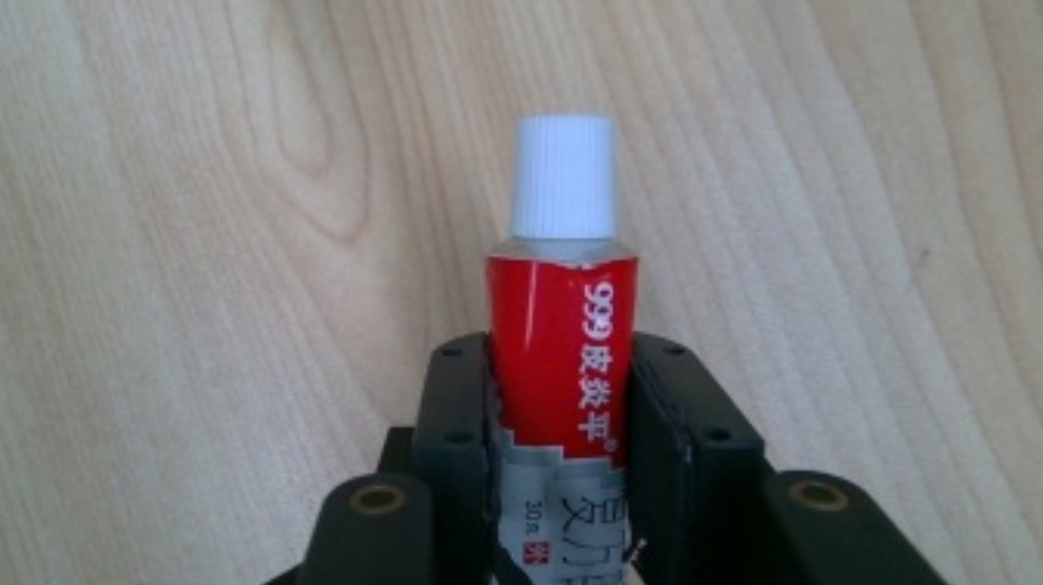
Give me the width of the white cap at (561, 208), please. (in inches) 0.5 inches
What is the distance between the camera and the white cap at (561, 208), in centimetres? 8.4 centimetres
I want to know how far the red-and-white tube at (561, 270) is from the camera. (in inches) 3.2 inches
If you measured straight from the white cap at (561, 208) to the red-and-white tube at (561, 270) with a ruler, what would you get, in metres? 0.009 metres
